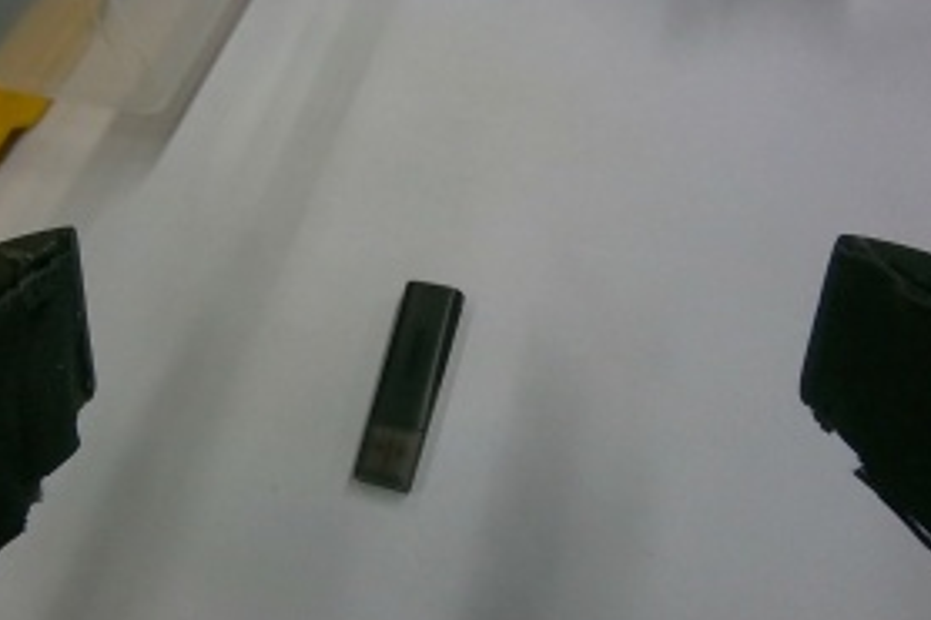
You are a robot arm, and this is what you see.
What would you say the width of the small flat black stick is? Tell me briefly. In reality, the small flat black stick is 1.6 cm wide.
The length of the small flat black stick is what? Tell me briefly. The estimated length of the small flat black stick is 6.2 cm.
